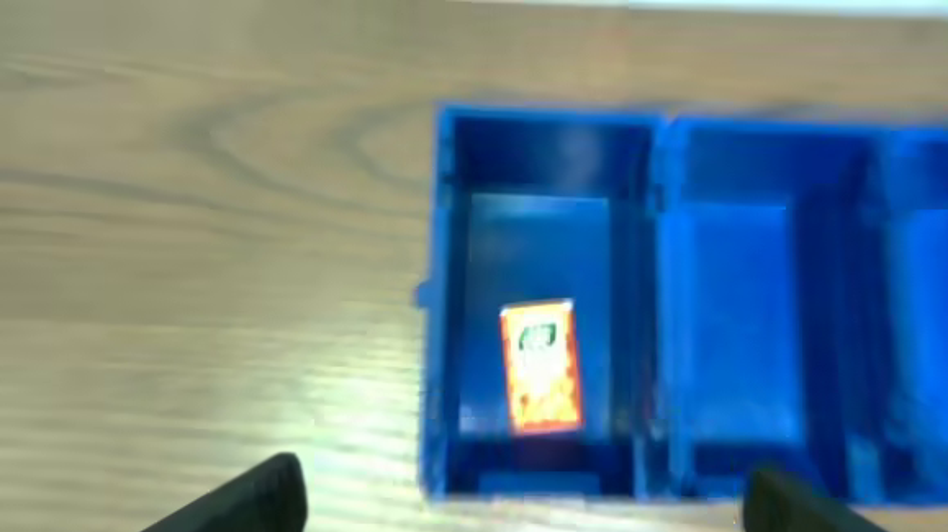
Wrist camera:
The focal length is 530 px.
[request] The orange candy less wide than 1.5 cm?
[reply] no
[request] the blue tray vs the orange candy, which is further away
[reply] the orange candy
[request] Please, the length of the orange candy?
[reply] 6.4 cm
